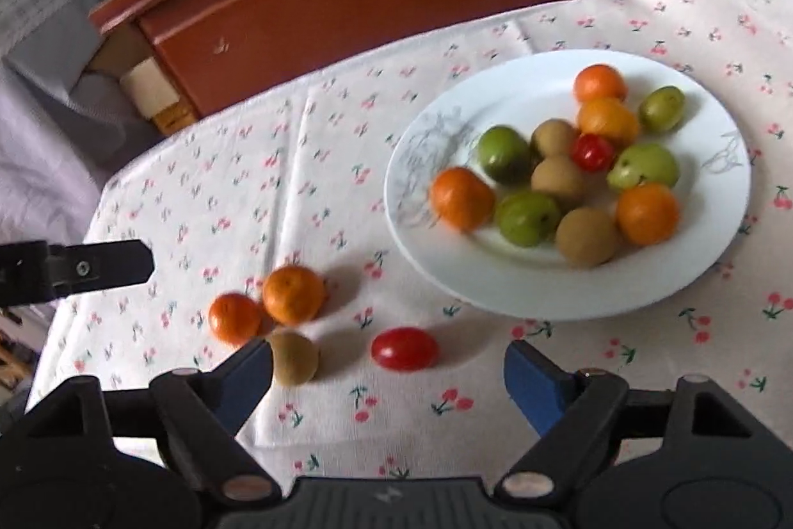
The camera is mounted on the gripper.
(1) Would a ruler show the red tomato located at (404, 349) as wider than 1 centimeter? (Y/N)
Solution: Y
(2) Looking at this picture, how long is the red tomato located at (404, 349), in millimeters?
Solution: About 32 millimeters, I think.
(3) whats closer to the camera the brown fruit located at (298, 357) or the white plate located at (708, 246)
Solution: That would be the white plate.
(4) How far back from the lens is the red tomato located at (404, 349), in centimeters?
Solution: Looks like 20.3 centimeters.
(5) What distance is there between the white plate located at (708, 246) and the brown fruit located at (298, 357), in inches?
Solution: approx 7.7 inches
